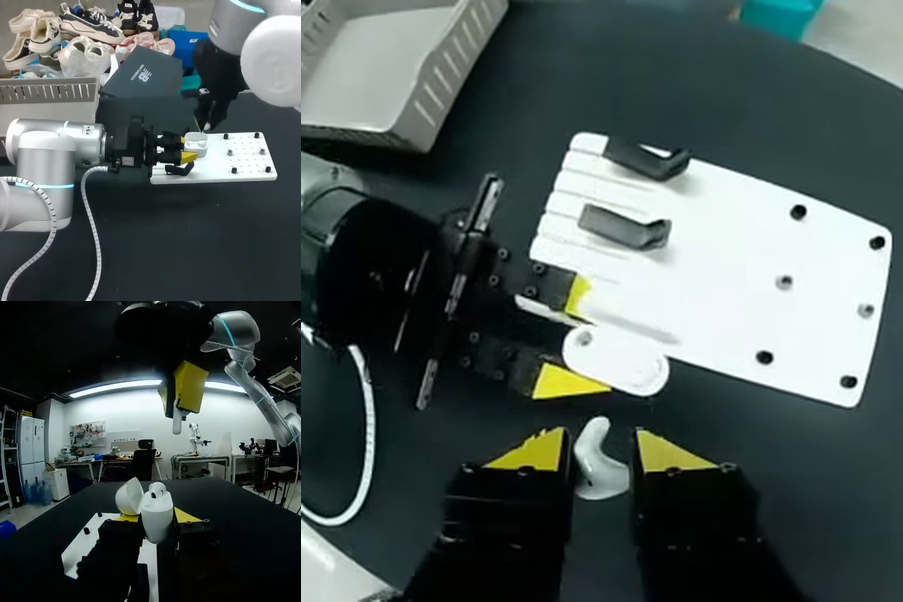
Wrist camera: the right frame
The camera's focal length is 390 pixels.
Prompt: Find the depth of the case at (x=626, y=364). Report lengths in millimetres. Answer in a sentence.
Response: The estimated depth of the case at (x=626, y=364) from the camera is 177 mm.

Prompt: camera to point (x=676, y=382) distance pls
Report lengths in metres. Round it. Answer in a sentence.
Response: The range from the camera to point (x=676, y=382) is 0.30 m.

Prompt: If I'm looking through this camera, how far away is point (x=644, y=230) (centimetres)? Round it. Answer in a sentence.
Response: The range from the camera to point (x=644, y=230) is 28 cm.

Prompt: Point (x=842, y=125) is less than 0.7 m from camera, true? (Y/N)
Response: Y

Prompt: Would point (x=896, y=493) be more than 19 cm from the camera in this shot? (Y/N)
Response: Y

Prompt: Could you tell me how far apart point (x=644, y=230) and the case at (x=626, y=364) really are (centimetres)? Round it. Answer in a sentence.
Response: Going straight from point (x=644, y=230) to the case at (x=626, y=364) covers 13 cm.

